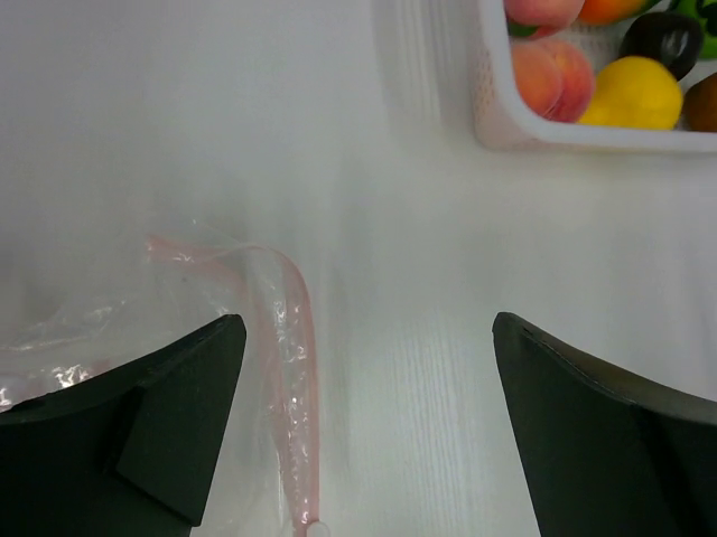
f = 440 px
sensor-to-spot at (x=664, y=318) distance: 40 cm
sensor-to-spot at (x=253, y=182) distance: 33 cm
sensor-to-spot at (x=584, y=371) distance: 10 cm
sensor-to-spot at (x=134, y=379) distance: 9 cm
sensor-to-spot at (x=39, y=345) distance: 28 cm
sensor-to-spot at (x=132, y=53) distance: 33 cm
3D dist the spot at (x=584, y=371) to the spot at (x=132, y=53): 37 cm
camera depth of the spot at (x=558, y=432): 10 cm
